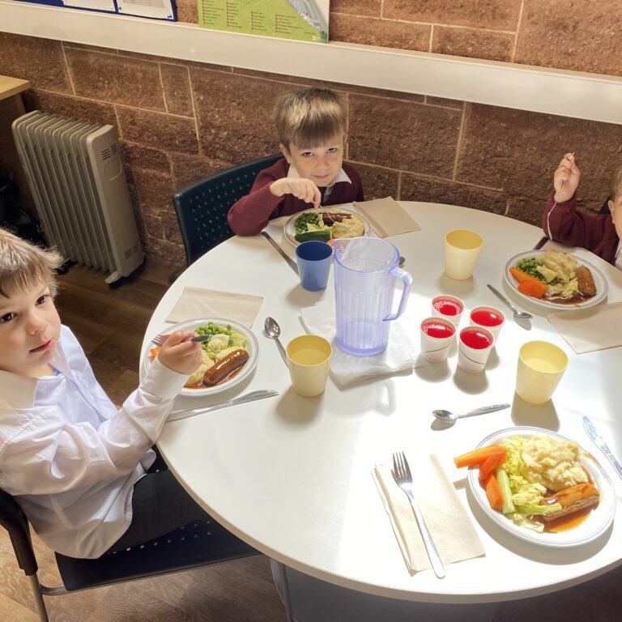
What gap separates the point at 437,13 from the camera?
1.77m

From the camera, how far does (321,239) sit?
1542 mm

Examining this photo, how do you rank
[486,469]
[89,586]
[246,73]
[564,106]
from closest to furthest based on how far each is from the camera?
[486,469] < [89,586] < [564,106] < [246,73]

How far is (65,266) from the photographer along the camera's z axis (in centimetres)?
293

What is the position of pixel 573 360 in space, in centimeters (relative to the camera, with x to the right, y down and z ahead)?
(54, 10, 120)

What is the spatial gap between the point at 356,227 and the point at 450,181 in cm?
62

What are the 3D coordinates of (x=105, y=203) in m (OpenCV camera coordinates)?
(-0.90, -0.47, 2.56)

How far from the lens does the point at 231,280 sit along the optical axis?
57.0 inches

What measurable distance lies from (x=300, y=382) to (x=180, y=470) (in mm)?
265

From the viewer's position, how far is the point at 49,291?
119 centimetres

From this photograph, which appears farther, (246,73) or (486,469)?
(246,73)

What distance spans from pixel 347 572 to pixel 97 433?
533 millimetres

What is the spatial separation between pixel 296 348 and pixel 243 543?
428mm

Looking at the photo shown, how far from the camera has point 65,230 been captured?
110 inches

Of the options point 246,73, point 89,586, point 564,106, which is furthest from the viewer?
point 246,73

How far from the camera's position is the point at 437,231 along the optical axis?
162cm

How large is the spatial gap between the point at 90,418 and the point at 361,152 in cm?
136

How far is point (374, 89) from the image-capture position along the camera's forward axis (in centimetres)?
198

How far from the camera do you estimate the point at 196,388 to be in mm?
1140

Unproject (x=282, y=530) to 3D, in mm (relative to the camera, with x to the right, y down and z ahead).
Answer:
(-45, 340, 903)

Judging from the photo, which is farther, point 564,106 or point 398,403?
point 564,106

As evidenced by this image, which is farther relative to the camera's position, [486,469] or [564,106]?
[564,106]

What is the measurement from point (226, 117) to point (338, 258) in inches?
53.0
